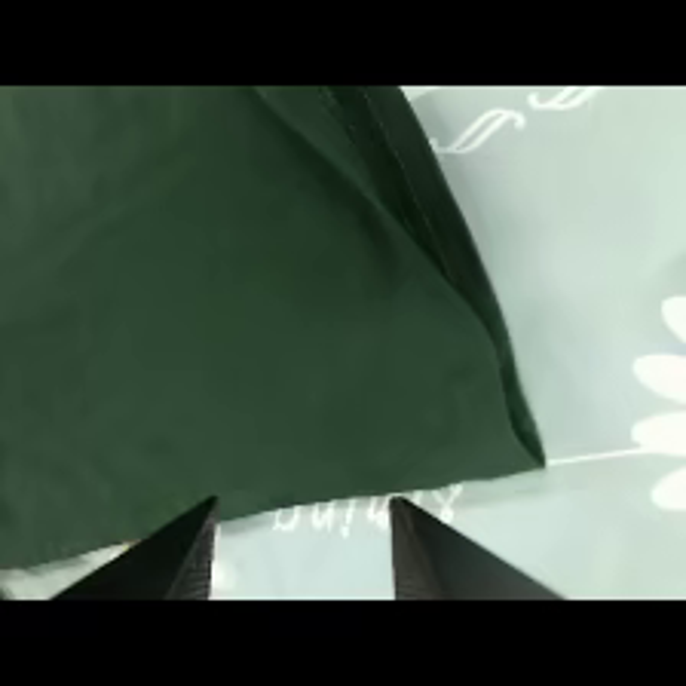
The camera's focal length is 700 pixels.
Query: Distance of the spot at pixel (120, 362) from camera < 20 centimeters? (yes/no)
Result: No.
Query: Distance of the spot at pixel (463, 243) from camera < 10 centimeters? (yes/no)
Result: No.
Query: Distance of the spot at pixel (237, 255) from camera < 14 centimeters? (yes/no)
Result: No.
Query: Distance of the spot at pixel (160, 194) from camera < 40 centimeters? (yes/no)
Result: Yes.
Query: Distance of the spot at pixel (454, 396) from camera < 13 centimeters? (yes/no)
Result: No.
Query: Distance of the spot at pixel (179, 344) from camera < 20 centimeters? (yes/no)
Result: No.
